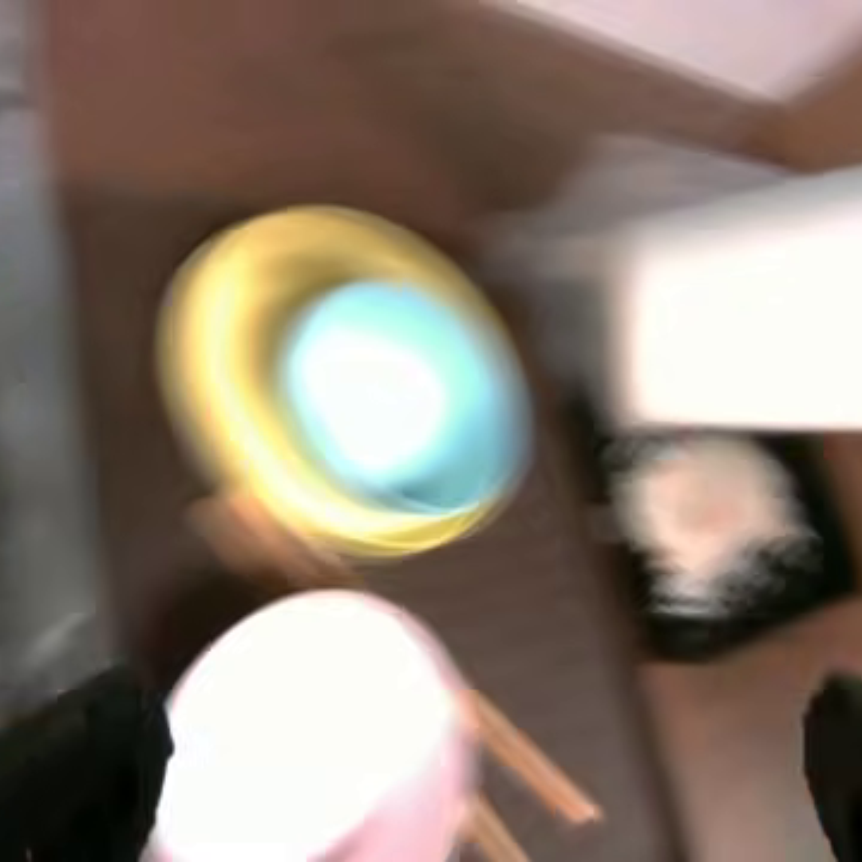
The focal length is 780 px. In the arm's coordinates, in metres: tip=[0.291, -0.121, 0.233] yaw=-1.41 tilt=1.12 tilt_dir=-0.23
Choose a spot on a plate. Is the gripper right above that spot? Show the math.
Plate: at (231, 312)
Where the gripper would land: (37, 812)
Gap right in the picture ≈ 0.023 m
Gap up in the picture ≈ 0.214 m
Picture right, in the arm's axes = (cos(yaw), sin(yaw)) = (cos(-1.41), sin(-1.41)) = (0.160, -0.987)
Picture up, in the arm's axes = (-sin(yaw), cos(yaw)) = (0.987, 0.160)
Move = gap right × picture right + gap up × picture up = 0.023 × (0.160, -0.987) + 0.214 × (0.987, 0.160) = (0.215, 0.012) m
Goal = tip + move = (0.291, -0.121) + (0.215, 0.012) = (0.506, -0.109) m
Distance to move = √(0.215² + 0.012²) = 0.215 m
Lined up (within 0.02 m)? 0.215 ≥ 0.02, so no
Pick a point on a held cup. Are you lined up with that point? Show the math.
Held cup: at (803, 302)
Where the gripper would land: (37, 812)
Gap right in the picture ≈ 0.092 m
Gap up in the picture ≈ 0.106 m
Picture right, in the arm's axes = (cos(yaw), sin(yaw)) = (cos(-1.41), sin(-1.41)) = (0.160, -0.987)
Picture up, in the arm's axes = (-sin(yaw), cos(yaw)) = (0.987, 0.160)
Move = gap right × picture right + gap up × picture up = 0.092 × (0.160, -0.987) + 0.106 × (0.987, 0.160) = (0.119, -0.074) m
Goal = tip + move = (0.291, -0.121) + (0.119, -0.074) = (0.410, -0.195) m
Distance to move = √(0.119² + (-0.074)²) = 0.140 m
Lined up (within 0.02 m)? 0.140 ≥ 0.02, so no
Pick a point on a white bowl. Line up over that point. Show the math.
White bowl: at (312, 733)
Where the gripper would land: (37, 812)
Gap right in the picture ≈ 0.090 m
Gap up in the picture ≈ 0.033 m
Picture right, in the arm's axes = (cos(yaw), sin(yaw)) = (cos(-1.41), sin(-1.41)) = (0.160, -0.987)
Picture up, in the arm's axes = (-sin(yaw), cos(yaw)) = (0.987, 0.160)
Move = gap right × picture right + gap up × picture up = 0.090 × (0.160, -0.987) + 0.033 × (0.987, 0.160) = (0.047, -0.084) m
Goal = tip + move = (0.291, -0.121) + (0.047, -0.084) = (0.338, -0.205) m
Distance to move = √(0.047² + (-0.084)²) = 0.096 m
Already lined up (within 0.02 m)? 0.096 ≥ 0.02, so no
